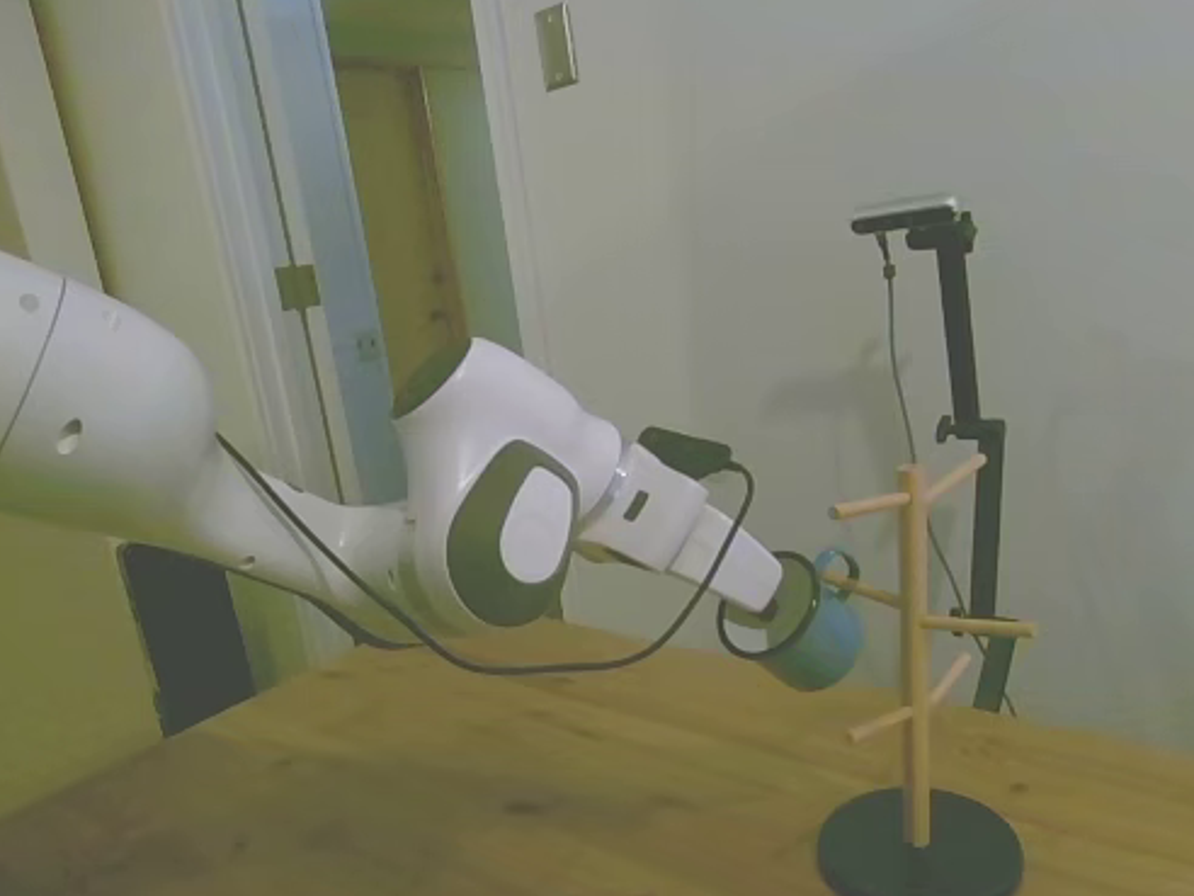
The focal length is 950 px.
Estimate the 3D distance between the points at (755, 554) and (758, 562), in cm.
0.6
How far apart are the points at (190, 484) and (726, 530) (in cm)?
31.5
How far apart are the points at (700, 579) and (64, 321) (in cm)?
37.4
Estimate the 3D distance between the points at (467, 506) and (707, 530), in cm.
15.9
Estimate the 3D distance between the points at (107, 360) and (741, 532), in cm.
37.1
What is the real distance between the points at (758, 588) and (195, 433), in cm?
35.1
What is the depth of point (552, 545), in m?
0.559
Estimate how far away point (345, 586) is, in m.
0.607
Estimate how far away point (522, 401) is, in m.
0.576
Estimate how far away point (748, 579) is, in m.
0.616
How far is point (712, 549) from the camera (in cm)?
60.4
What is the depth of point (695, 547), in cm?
60.5
